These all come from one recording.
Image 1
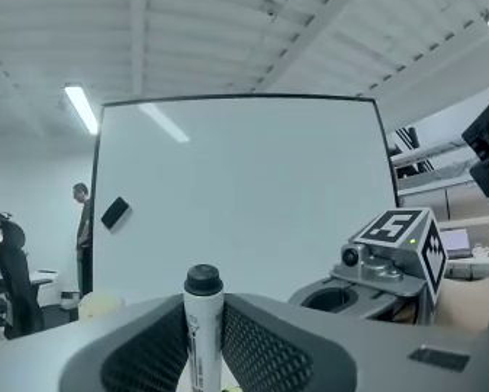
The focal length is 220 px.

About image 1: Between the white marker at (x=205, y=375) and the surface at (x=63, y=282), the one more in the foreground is the white marker at (x=205, y=375).
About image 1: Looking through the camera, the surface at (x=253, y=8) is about 1478 mm away.
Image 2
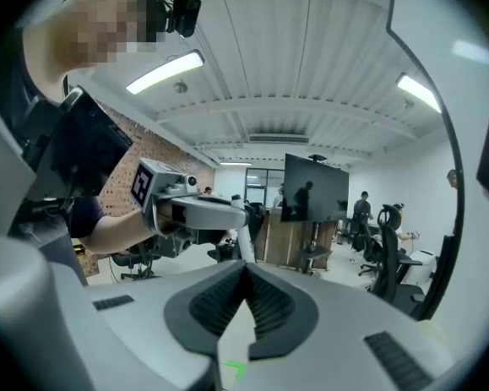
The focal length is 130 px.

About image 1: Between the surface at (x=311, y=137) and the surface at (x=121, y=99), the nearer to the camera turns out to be the surface at (x=311, y=137).
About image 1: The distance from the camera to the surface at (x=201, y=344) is 98 mm.
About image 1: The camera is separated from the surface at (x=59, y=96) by 2108 mm.
